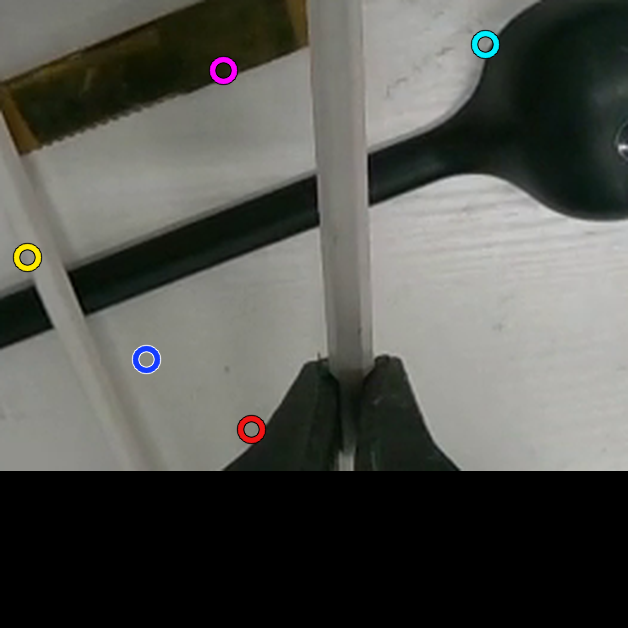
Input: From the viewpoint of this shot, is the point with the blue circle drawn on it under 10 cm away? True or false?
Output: False
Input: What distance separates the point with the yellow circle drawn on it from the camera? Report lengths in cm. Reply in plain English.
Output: The point with the yellow circle drawn on it sits about 19.8 cm away.
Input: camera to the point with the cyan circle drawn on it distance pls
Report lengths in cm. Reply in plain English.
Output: The depth is 18.4 cm.
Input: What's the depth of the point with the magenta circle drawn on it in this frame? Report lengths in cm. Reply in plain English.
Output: It's roughly 18.3 cm from the lens.
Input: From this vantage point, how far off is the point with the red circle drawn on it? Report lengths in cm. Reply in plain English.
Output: 22.1 cm from the camera.
